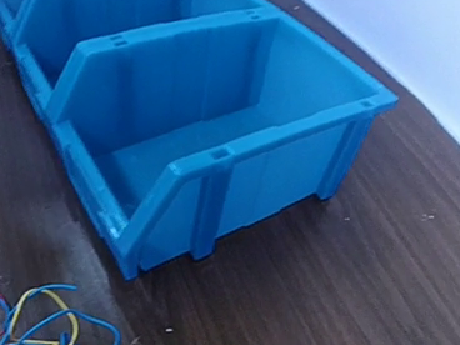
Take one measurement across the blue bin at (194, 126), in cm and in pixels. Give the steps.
True span: about 18.1 cm
Edge pixels: (178, 23), (269, 215)
Span in the image = sqrt((269 - 178)^2 + (215 - 23)^2) = 212 px
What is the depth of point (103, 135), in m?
0.372
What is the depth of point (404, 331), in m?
0.303
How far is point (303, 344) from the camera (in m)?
0.293
